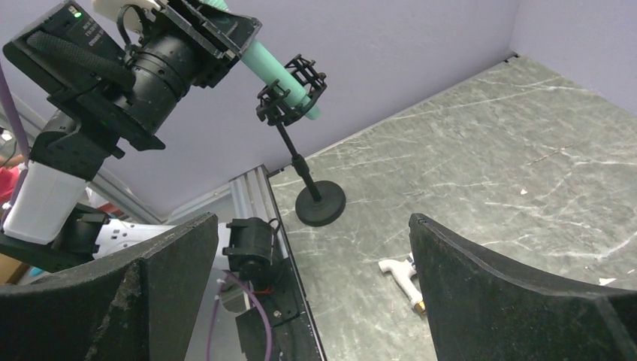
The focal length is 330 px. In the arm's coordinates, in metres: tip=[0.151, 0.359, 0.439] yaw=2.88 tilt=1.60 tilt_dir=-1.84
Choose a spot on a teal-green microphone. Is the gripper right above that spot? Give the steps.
Teal-green microphone: at (259, 60)
Spot straight below the gripper: below the image
Error right in the image ≈ -0.096 m
Error up in the image ≈ 0.293 m
Image right, in the arm's axes = (cos(yaw), sin(yaw)) = (cos(2.88), sin(2.88)) = (-0.966, 0.259)
Image up, in the arm's axes = (-sin(yaw), cos(yaw)) = (-0.259, -0.966)
Move = error right × image right + error up × image up = -0.096 × (-0.966, 0.259) + 0.293 × (-0.259, -0.966) = (0.017, -0.308) m
New position = tip + move = (0.151, 0.359) + (0.017, -0.308) = (0.168, 0.051) m
Distance to move = √(0.017² + (-0.308)²) = 0.308 m
Lined up (within 0.02 m)? 0.308 ≥ 0.02, so no
